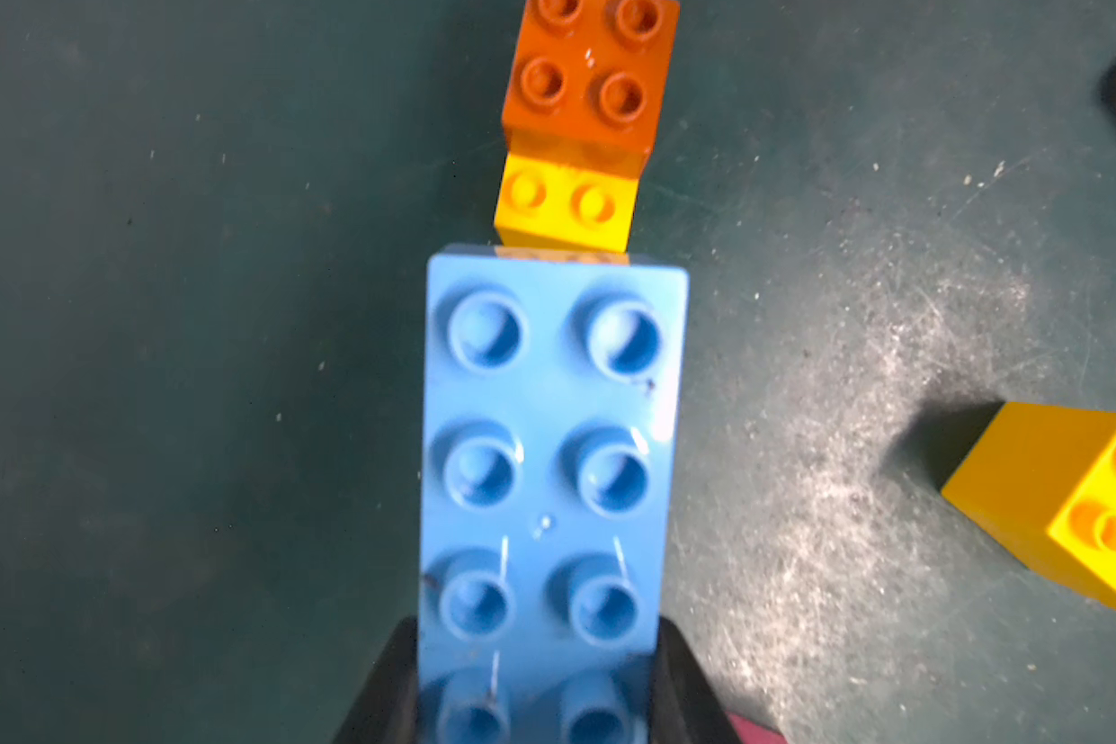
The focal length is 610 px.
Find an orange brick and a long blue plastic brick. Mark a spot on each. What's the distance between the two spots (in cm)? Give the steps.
Orange brick: pixel (596, 41), depth: about 11.9 cm
Long blue plastic brick: pixel (554, 334), depth: about 7.6 cm
Gap across the image: about 5.4 cm
Depth gap = 11.9 - 7.6 = 4.3 cm
Distance = sqrt(gap across the image^2 + depth gap^2) = sqrt(5.4^2 + 4.3^2) = 6.9 cm
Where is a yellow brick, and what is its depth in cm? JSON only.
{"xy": [1082, 491], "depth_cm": 12.9}
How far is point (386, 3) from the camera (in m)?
0.18
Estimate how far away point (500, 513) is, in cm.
7.9
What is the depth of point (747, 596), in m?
0.17
